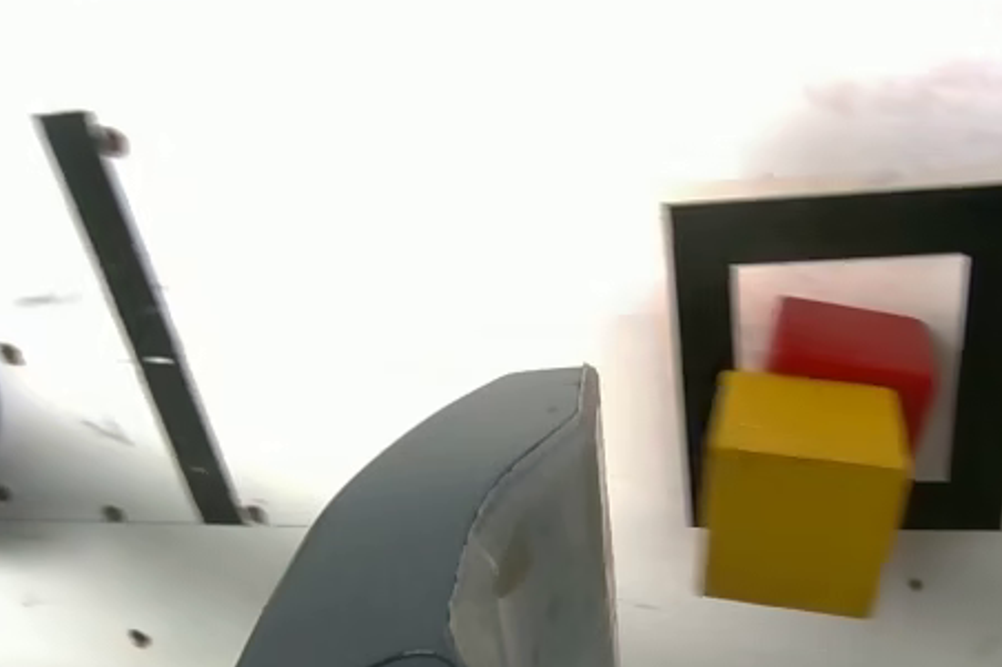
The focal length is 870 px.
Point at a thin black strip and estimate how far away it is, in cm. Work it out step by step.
Pixel: (100, 211)
Edges: (60, 114), (229, 524)
Apparent span = √((229 − 60)² + (524 − 114)²) = 443 px
Physical span ≈ 14.9 cm
Distance = focal length × physical span / apparent span = 870 × 14.9 / 443 = 29.3 cm
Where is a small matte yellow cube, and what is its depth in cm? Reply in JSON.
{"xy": [805, 455], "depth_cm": 17.9}
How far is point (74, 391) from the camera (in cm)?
31.4
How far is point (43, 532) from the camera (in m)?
0.35
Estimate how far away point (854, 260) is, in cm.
23.4
